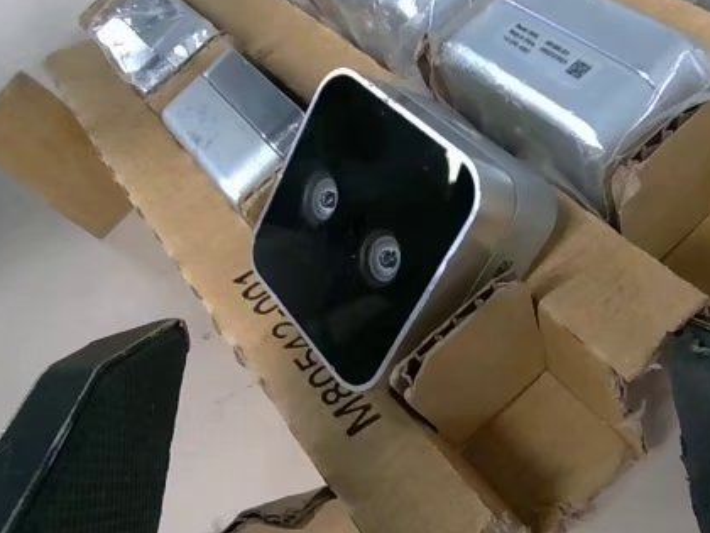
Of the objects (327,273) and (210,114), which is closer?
(327,273)

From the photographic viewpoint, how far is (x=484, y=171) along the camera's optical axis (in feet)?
0.294

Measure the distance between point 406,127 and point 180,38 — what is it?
92 mm

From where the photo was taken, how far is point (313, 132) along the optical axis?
0.368 feet

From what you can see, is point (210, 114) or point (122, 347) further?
point (210, 114)

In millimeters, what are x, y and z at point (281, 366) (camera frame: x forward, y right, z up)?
(117, -13, -17)

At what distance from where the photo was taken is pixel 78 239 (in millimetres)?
212

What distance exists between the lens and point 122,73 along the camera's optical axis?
171 mm

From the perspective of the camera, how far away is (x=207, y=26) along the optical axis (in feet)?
0.544

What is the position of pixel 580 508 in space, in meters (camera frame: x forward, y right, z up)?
(0.102, 0.035, -0.038)

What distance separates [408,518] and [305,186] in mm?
55

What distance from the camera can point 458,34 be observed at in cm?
12.0

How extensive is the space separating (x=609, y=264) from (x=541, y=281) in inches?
0.40

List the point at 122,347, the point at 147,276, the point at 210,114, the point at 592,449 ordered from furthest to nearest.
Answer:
the point at 147,276 > the point at 210,114 > the point at 592,449 > the point at 122,347

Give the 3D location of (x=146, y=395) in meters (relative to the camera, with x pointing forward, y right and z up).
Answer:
(0.084, -0.026, -0.016)

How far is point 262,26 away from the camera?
0.169 meters

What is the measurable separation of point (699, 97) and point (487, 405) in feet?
0.187

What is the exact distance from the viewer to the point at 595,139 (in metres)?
0.098

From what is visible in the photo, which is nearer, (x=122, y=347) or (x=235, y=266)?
(x=122, y=347)

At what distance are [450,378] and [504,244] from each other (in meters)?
0.022

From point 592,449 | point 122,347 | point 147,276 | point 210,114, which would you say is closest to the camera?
point 122,347

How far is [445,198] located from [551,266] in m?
0.023

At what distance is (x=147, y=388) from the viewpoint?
0.275 feet
